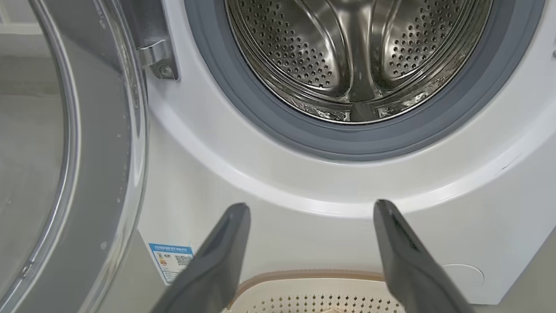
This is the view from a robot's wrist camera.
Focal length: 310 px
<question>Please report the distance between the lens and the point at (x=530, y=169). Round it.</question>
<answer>about 32 centimeters</answer>
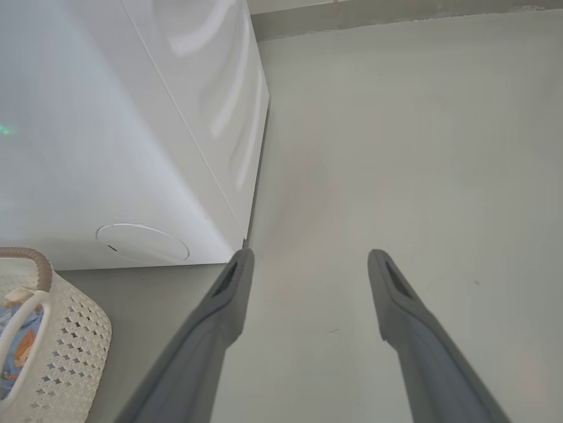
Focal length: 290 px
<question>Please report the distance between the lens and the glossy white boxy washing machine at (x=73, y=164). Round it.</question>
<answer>about 25 centimeters</answer>
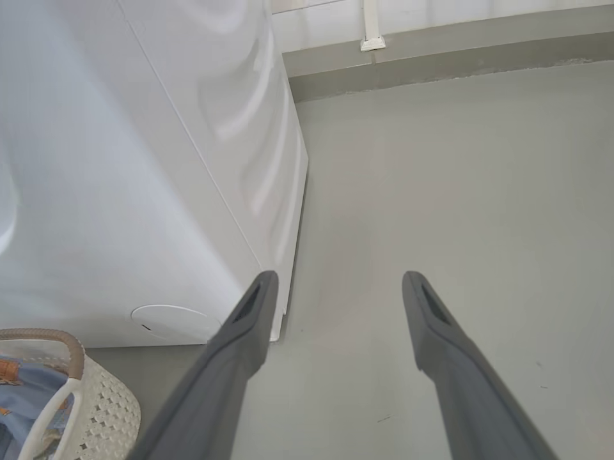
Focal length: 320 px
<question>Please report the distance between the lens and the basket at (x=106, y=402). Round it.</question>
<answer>about 34 centimeters</answer>
